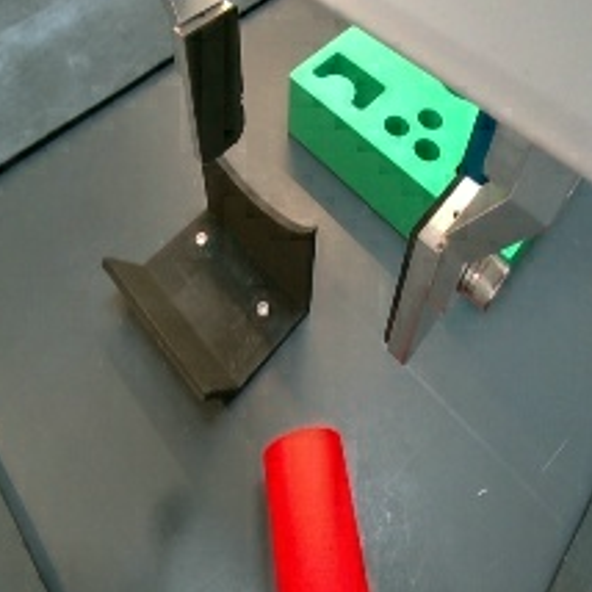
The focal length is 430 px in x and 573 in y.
[request] If I'm looking through this camera, how far away is the green board near (388, 134)? (Unit: inches)
[reply] 14.6 in
[request] What's farther from the viewpoint: point (164, 502) or point (582, 250)?
[reply] Point (582, 250)
[request] Depth reading at the dark fixture near (217, 294)? (Unit: inches)
[reply] 13.5 in
[request] Estimate the camera's range to point (236, 153). (Unit: inches)
[reply] 16.9 in
